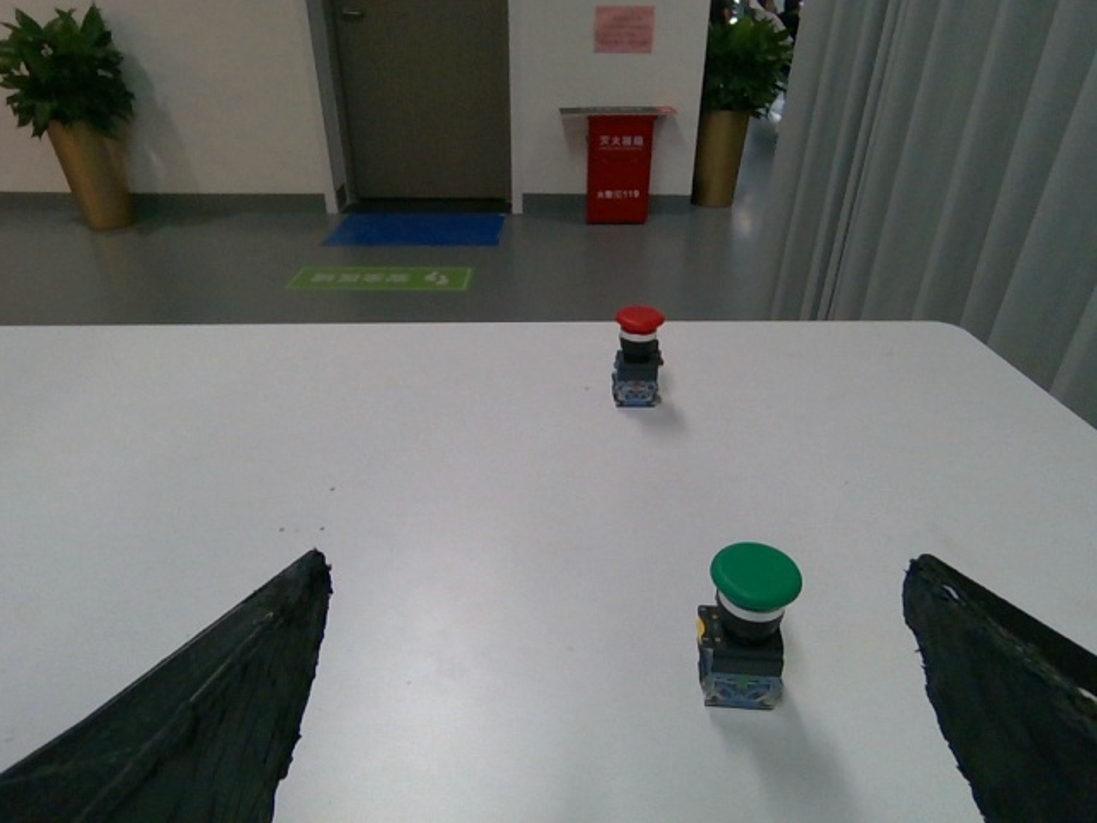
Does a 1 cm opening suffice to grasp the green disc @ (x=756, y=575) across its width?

No.

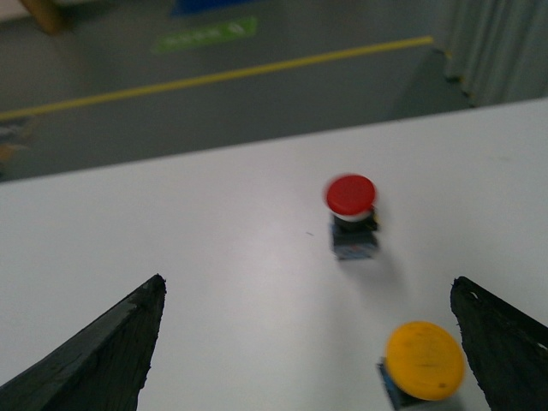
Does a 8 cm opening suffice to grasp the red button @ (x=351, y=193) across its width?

Yes.

